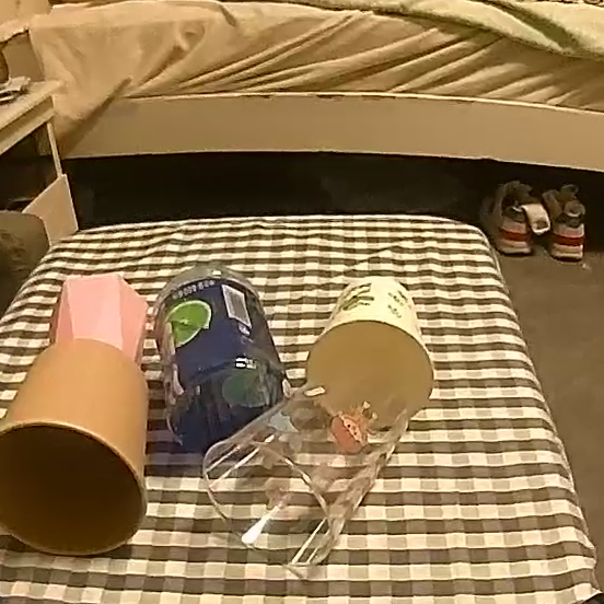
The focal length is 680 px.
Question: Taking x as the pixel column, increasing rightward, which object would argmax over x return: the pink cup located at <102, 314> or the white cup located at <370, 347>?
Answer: The white cup.

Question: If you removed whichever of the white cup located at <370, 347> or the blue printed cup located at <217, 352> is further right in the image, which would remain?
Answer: The blue printed cup.

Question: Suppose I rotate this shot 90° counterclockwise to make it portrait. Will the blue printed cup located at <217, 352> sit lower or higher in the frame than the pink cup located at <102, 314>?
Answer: Higher.

